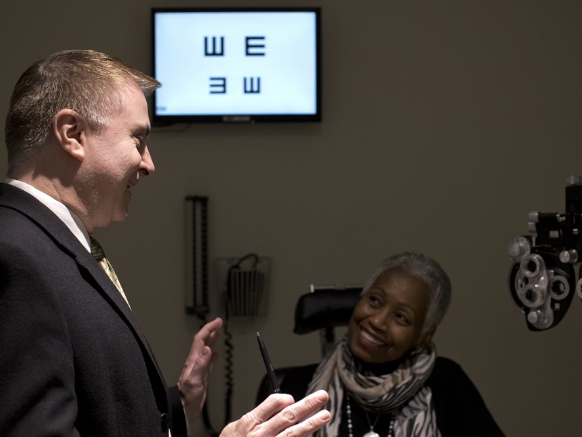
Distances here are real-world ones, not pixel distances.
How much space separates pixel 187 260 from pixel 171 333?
0.36 m

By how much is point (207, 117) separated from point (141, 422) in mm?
2238

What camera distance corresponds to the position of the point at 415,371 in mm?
2393

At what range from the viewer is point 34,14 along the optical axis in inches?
134

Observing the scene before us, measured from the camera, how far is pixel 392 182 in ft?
11.5

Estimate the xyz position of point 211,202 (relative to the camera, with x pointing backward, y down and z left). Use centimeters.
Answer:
(-347, -8, 39)

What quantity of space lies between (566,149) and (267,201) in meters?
1.52

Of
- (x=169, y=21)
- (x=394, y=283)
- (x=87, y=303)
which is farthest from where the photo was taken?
(x=169, y=21)

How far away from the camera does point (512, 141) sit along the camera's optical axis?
3527mm

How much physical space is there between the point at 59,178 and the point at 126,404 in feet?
1.41

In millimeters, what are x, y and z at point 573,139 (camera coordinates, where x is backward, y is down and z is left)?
(-3541, -396, -1416)

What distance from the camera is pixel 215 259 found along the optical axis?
346cm

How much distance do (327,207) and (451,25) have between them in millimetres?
1086

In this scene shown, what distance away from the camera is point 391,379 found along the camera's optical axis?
2.38 metres

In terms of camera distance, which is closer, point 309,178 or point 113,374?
point 113,374

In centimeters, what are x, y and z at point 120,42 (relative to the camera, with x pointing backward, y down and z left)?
(-342, -85, 82)

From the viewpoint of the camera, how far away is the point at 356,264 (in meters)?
3.51

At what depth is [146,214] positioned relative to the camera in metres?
3.47

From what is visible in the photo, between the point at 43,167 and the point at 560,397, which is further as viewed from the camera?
the point at 560,397

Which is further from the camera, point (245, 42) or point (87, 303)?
point (245, 42)

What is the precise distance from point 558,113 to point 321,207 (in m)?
1.28

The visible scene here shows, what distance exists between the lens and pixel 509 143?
3.53m

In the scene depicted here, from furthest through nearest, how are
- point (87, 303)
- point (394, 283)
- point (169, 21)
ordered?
point (169, 21)
point (394, 283)
point (87, 303)
